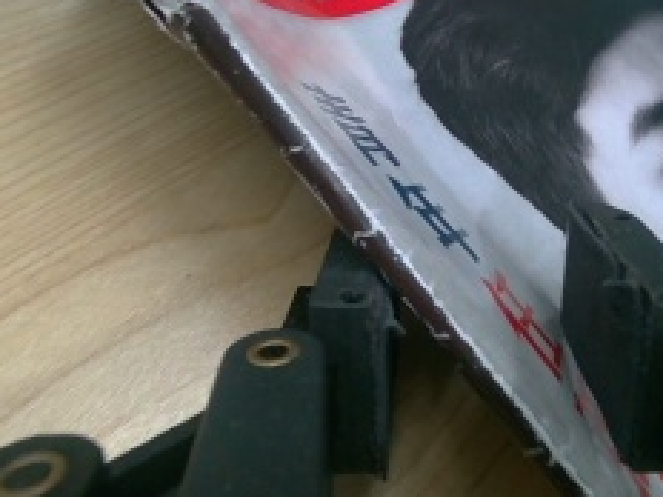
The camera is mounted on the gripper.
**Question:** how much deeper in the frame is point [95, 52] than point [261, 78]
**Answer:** By about 5.8 cm.

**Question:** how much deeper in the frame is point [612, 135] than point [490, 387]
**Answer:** By about 5.5 cm.

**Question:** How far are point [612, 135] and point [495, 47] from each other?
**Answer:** I'd say 3.3 cm.

